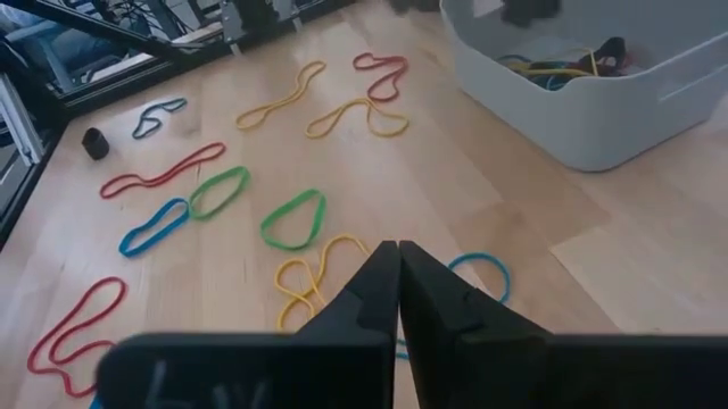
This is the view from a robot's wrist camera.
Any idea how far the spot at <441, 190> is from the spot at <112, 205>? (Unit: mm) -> 350 mm
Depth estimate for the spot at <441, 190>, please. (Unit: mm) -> 288 mm
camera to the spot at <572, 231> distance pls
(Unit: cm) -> 23.5 cm
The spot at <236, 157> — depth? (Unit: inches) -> 15.5 in
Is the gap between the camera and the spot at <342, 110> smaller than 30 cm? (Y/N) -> N
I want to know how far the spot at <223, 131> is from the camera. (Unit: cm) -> 43.9 cm
